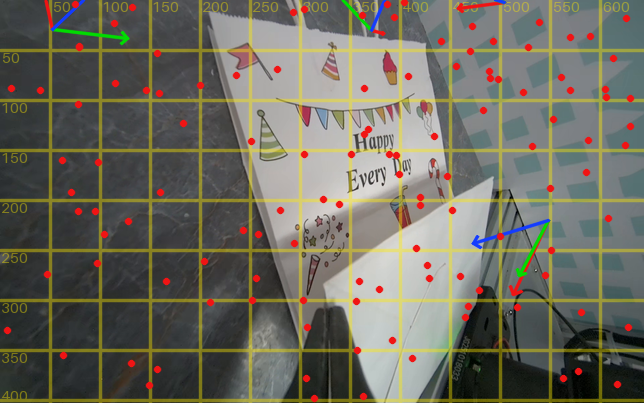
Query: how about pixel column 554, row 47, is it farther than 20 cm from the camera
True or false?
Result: True
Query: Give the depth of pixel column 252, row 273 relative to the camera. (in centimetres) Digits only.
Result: 12
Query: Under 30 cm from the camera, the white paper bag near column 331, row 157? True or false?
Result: True
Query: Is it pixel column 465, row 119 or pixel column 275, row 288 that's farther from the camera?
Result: pixel column 465, row 119
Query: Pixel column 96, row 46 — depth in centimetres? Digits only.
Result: 10
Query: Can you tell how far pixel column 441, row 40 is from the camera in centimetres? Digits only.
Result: 37
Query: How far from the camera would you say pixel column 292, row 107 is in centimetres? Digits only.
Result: 15
